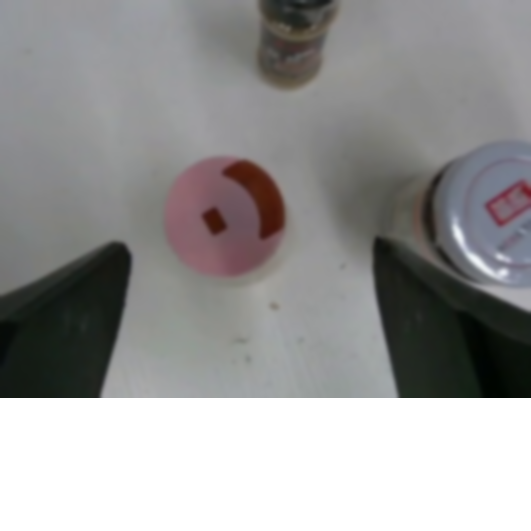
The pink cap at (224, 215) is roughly 4.5 cm across.
